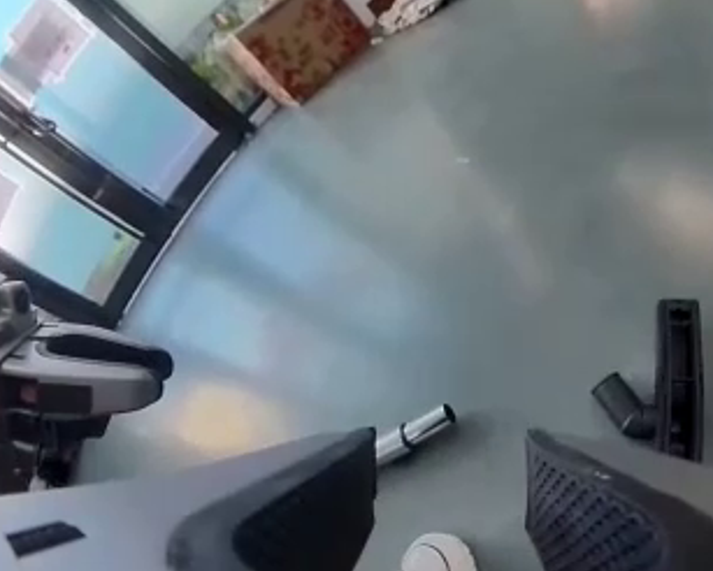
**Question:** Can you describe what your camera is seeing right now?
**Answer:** My gripper's two jaws are open above a shiny floor with a metal tube, a white rounded object and some dark attachment lying on it, and there are dark-framed glass doors at the upper left.

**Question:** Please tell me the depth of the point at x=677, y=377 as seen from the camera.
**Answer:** It's roughly 26.4 centimeters from the lens.

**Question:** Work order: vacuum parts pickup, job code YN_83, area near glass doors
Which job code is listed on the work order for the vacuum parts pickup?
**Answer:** YN_83

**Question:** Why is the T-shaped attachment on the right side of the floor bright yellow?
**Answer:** It isn't yellow; the T-shaped attachment on the right is black.

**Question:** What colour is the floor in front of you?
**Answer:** Greyish green

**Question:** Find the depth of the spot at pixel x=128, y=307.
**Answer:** 225.6 centimeters.

